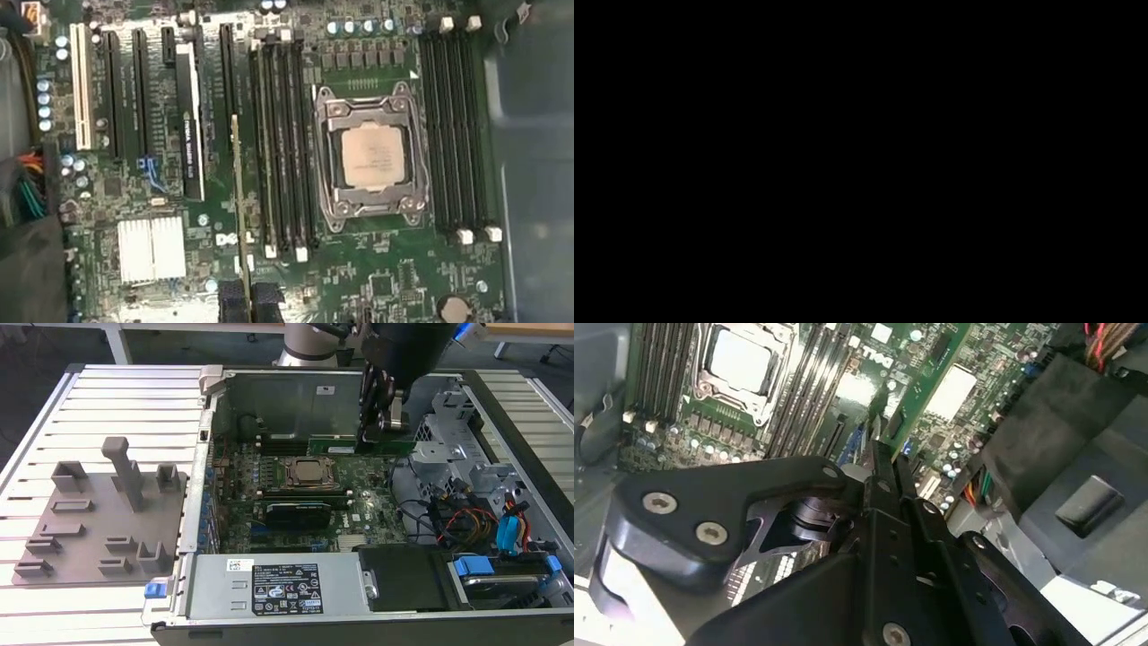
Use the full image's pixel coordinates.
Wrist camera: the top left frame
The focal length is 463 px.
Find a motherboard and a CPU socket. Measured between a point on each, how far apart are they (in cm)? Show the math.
Motherboard: at (372, 295), depth ≈ 32.3 cm
CPU socket: at (372, 158), depth ≈ 32.1 cm
Difference in the image plane ≈ 9.7 cm
Depth difference = 32.3 − 32.1 = 0.2 cm
Distance = √(difference in the image plane² + depth difference²) = √(9.7² + 0.2²) = 9.7 cm
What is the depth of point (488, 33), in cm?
32.9
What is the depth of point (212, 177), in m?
0.323
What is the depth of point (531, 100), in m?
0.293
